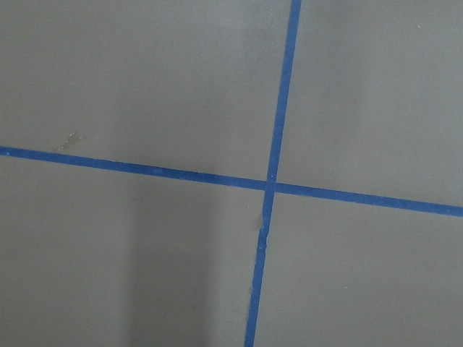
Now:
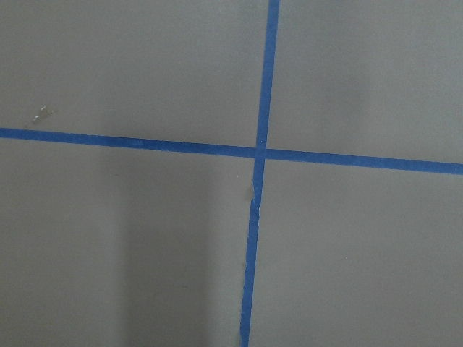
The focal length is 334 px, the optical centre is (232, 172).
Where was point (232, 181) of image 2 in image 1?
[243, 210]
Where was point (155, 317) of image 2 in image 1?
[164, 335]
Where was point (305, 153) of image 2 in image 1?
[311, 189]
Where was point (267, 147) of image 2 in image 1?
[277, 181]
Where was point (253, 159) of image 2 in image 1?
[263, 191]
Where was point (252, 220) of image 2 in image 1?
[259, 247]
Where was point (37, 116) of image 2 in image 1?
[66, 141]
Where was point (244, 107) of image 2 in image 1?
[258, 143]
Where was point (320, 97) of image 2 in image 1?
[327, 138]
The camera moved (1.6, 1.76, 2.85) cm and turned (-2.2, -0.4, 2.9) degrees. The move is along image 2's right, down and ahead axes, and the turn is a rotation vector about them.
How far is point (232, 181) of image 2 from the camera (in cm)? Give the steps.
Match in image 1: (243, 210)
Lens distortion: small
Corrected for the turn = (243, 210) rotated by (2.2, 0.4, -2.9) degrees = (247, 196)
Disparity in x = 247 - 232 = 15 px
Pixels from centre = 247 - 232 = 15 px
Depth = (focal length * move right - pixels from centre * move ahead) / disparity = (334 * 1.6 - 15 * 2.85) / 15 = (534.4 - 42.75) / 15 = 491.65 / 15 = 32.8 cm
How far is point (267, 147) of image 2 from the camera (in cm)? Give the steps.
Match in image 1: (277, 181)
Lens distortion: small
Corrected for the turn = (277, 181) rotated by (2.2, 0.4, -2.9) degrees = (279, 166)
Disparity in y = 166 - 147 = 19 px
Pixels from centre = 166 - 172 = -6 px
Depth = (focal length * move down - pixels from centre * move ahead) / disparity = (334 * 1.76 - (-6) * 2.85) / 19 = (587.84 - (-17.1)) / 19 = 604.94 / 19 = 31.8 cm
